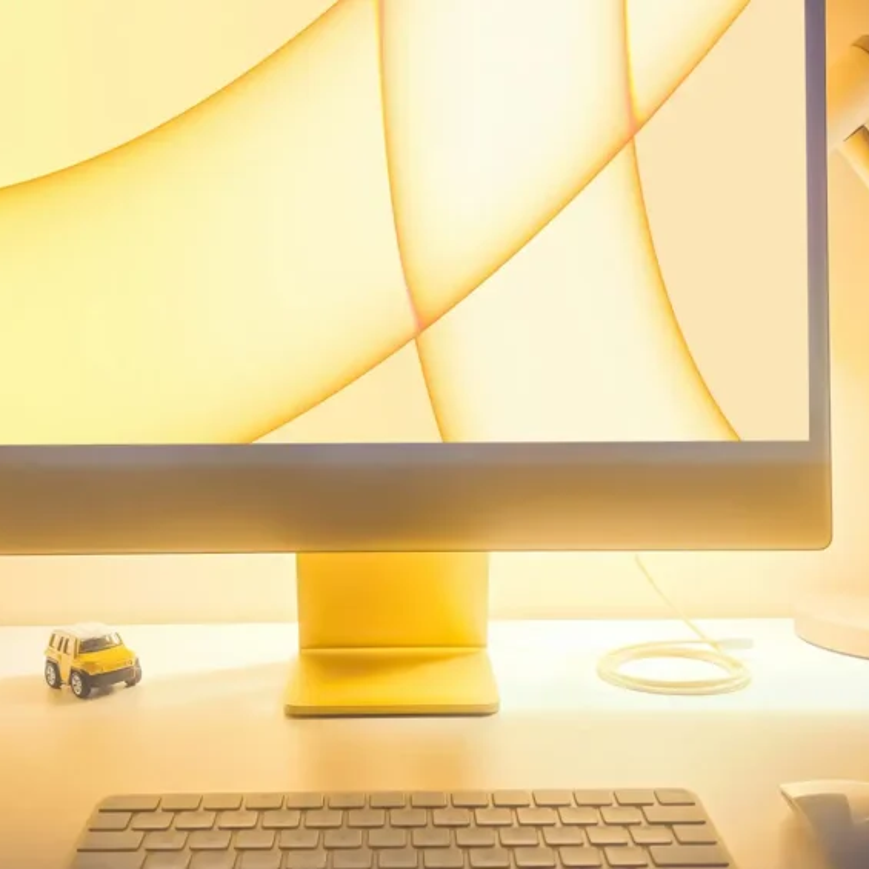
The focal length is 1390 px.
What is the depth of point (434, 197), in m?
0.797
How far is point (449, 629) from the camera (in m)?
0.879
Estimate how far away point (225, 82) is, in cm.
79.4
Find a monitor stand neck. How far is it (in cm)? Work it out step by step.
Location: (392, 635)
Edges: (300, 637), (486, 632)
Span in pixels = √((486 − 300)² + (637 − 632)²) = 186 px
Actual span ≈ 11.7 cm
Distance = focal length × actual span ÷ span in pixels = 1390 × 11.7 ÷ 186 = 87.4 cm
